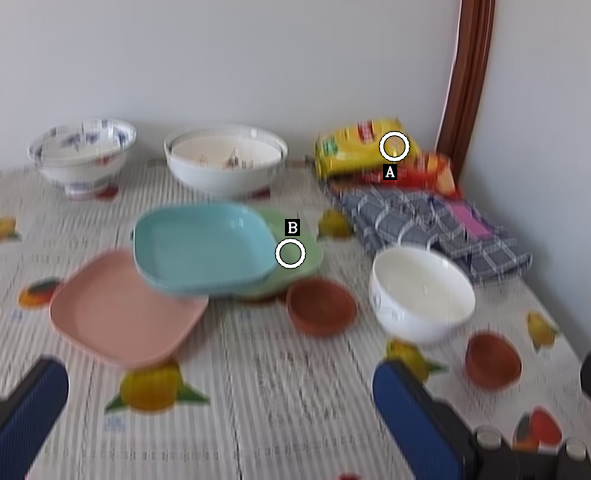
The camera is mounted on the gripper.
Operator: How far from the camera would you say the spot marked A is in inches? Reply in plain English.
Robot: It's roughly 23.4 inches from the lens.
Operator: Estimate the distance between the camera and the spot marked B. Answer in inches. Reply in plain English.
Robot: 17.9 inches, roughly.
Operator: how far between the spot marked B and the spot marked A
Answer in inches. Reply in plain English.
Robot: Best guess: 11.2 inches.
